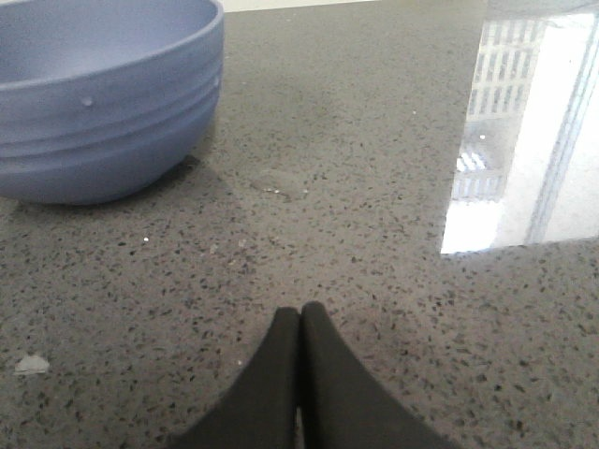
The point at 397,97 and the point at 158,303: which of them is farther from the lens? Answer in a sentence.
My answer is the point at 397,97.
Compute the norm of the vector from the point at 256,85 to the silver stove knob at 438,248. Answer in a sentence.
I don't see any silver stove knob in this image.
How far back from the lens is the point at 126,44? Tell me briefly.
11.1 in.
Which one's further back, the grey stone counter at 373,186 or the point at 222,120? Tell me briefly.
Looks like the point at 222,120.
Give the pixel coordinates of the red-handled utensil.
This image doesn't seem to have a red-handled utensil in it.
